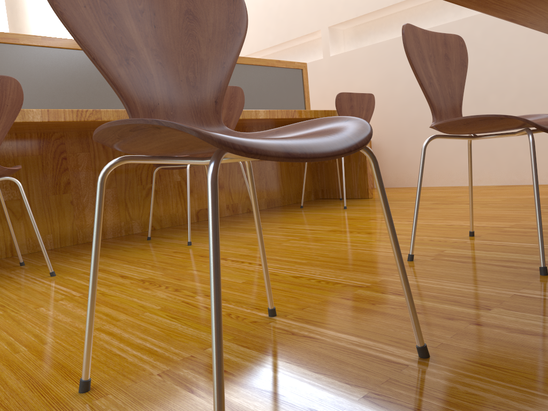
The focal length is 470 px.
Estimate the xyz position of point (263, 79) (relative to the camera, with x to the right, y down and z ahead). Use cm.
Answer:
(-8, -87, 326)

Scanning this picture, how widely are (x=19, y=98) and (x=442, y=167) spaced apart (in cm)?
300

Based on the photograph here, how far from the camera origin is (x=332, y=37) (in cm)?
433

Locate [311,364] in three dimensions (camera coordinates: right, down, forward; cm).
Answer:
(6, 26, 77)

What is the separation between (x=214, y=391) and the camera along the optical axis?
0.49m

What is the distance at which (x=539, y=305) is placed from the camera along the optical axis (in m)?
0.94

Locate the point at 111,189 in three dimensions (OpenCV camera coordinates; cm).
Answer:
(-85, -9, 249)

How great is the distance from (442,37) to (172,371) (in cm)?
130

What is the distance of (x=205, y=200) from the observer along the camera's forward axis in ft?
9.49

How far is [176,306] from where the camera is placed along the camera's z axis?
116cm

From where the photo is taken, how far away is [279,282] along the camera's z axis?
1.30 metres

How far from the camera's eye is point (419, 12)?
3.87m

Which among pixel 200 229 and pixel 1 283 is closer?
pixel 1 283

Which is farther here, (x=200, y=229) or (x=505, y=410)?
(x=200, y=229)

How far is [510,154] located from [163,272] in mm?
2716

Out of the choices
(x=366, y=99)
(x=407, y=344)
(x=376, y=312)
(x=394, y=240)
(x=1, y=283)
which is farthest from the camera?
(x=366, y=99)

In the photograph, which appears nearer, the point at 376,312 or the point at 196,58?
the point at 196,58

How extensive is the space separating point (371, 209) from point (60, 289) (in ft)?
5.70

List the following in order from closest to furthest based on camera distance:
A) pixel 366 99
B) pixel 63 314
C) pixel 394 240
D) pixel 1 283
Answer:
pixel 394 240
pixel 63 314
pixel 1 283
pixel 366 99

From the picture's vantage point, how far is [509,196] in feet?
8.91

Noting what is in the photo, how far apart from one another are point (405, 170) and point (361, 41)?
1.30 m

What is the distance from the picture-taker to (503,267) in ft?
4.08

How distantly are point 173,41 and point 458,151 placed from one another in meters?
3.14
